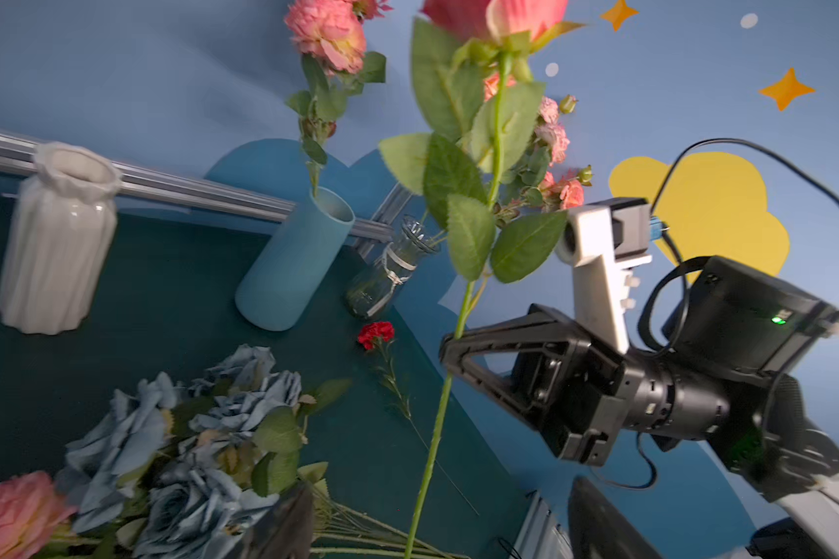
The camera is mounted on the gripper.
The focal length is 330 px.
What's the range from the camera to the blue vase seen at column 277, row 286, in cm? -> In this image, the depth of the blue vase seen at column 277, row 286 is roughly 46.5cm.
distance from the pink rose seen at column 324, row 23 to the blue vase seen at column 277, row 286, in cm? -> In the real scene, the pink rose seen at column 324, row 23 and the blue vase seen at column 277, row 286 are separated by 30.1cm, point to point.
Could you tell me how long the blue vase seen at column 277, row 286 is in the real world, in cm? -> Tip to tip, the blue vase seen at column 277, row 286 measures about 21.4cm.
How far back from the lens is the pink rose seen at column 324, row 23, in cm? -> The range from the camera to the pink rose seen at column 324, row 23 is 30.5cm.
